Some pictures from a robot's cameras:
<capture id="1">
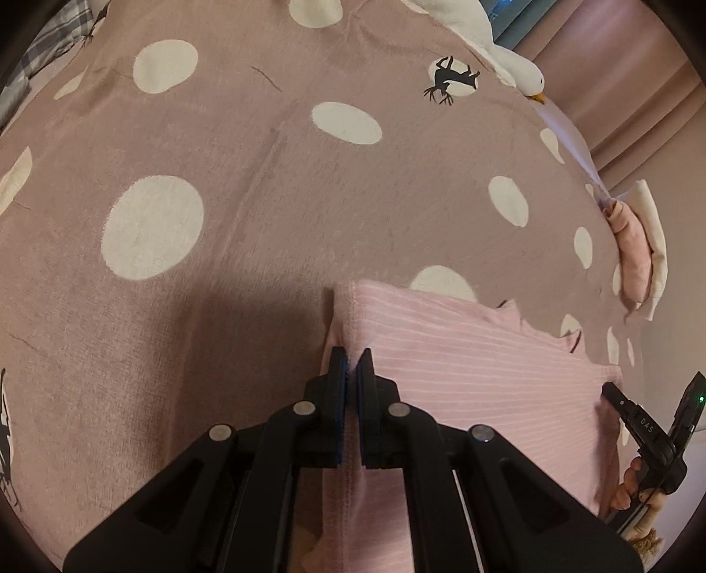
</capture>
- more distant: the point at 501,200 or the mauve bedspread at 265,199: the point at 501,200
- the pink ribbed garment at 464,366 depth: 0.16 meters
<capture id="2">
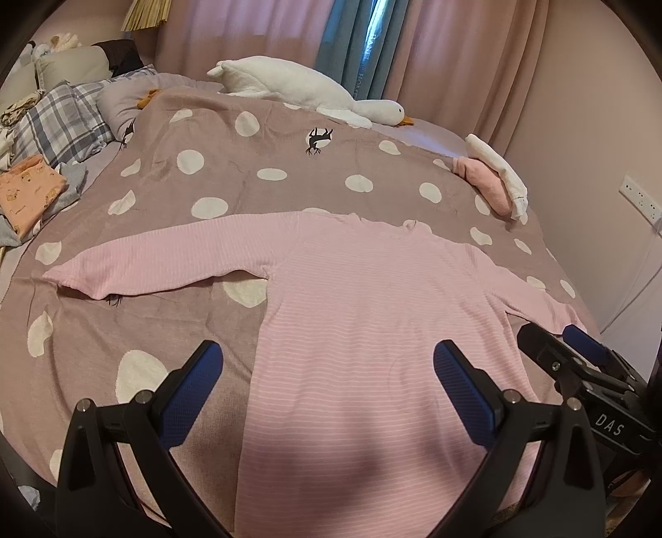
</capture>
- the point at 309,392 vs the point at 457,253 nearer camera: the point at 309,392
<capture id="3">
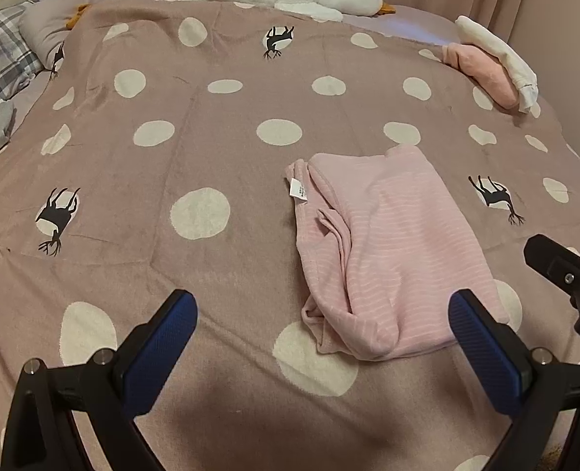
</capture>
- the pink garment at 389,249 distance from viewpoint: 0.27 meters
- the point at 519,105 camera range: 0.51 meters
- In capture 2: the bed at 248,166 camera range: 0.53 meters
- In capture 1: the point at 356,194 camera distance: 0.18 meters
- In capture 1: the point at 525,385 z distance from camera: 0.17 meters
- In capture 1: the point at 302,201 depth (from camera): 0.16 meters
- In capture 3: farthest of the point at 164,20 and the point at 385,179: the point at 164,20
